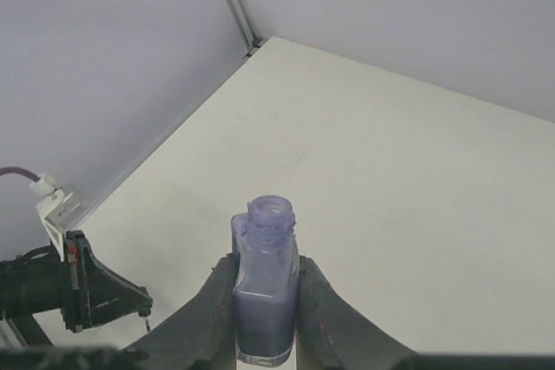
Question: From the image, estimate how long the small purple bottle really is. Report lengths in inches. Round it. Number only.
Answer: 2

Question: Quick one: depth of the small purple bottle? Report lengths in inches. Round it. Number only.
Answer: 4

